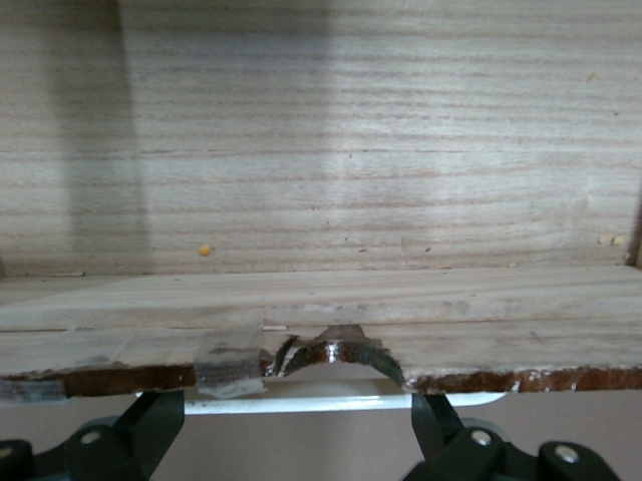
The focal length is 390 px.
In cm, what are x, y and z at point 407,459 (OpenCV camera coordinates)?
(7.6, 19.6, 35.3)

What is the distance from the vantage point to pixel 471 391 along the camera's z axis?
108 mm

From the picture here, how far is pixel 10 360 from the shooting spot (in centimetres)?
11.2

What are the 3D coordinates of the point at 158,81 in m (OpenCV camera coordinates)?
(-0.073, -0.072, 0.170)

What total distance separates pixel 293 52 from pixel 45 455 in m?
0.17

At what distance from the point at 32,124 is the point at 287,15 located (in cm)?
12.3

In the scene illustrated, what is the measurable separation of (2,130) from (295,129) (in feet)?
0.43

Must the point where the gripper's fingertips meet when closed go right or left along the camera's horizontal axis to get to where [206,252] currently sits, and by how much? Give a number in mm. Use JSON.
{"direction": "left", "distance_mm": 47}

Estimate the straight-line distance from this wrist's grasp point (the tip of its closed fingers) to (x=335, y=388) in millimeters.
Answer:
21

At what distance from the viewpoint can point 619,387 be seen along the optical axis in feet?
0.37

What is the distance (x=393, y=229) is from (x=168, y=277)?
11.2 centimetres

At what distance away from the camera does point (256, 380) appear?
0.368ft

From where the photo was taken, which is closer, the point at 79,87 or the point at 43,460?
the point at 43,460

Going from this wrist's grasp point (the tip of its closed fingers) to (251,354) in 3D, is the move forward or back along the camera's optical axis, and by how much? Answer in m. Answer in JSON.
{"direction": "back", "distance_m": 0.051}

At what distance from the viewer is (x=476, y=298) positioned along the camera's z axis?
15.8cm

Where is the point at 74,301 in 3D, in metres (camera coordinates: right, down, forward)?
(-0.101, 0.023, 0.157)

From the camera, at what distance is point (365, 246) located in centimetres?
19.3

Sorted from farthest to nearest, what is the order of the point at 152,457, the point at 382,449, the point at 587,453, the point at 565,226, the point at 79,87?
the point at 382,449, the point at 565,226, the point at 79,87, the point at 152,457, the point at 587,453

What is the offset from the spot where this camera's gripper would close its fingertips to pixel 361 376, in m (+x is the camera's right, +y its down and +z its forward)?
(0.028, 0.000, 0.020)

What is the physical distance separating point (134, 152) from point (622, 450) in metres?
0.47

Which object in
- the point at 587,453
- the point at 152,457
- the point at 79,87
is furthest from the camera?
the point at 79,87

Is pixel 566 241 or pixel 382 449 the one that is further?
pixel 382 449

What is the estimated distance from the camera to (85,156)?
17.7 centimetres

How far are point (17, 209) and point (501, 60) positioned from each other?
0.23 metres

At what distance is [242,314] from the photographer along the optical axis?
143 millimetres

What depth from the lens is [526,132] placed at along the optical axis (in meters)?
0.18
